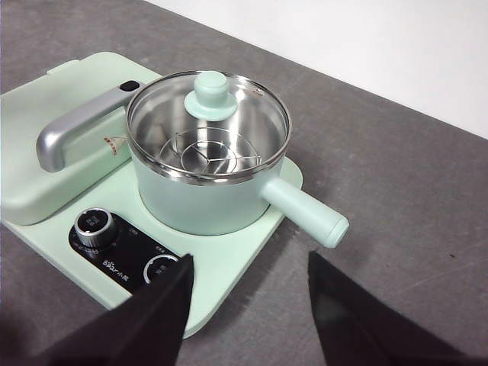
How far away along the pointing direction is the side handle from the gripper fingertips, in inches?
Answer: 6.8
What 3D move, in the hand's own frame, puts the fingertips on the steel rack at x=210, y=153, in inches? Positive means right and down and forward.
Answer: -1.7, +1.4, +10.1
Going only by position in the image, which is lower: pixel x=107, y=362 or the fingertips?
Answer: pixel x=107, y=362
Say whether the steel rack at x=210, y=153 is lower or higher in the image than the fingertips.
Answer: higher
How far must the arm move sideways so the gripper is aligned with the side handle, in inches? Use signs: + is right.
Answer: +1.9
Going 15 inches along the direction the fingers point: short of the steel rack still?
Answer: no
